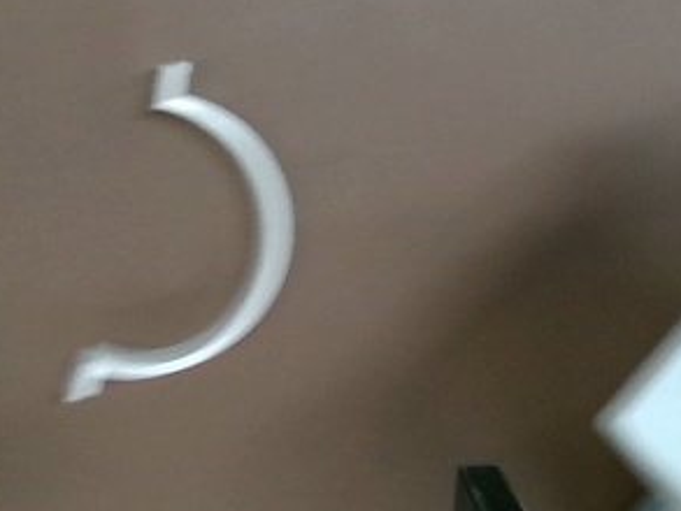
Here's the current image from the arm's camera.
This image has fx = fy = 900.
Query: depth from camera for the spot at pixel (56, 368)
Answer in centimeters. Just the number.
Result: 50.8
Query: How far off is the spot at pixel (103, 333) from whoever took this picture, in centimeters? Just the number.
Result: 51.3
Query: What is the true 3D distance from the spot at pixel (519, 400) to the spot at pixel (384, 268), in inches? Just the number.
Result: 5.1
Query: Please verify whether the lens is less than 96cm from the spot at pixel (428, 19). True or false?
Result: true
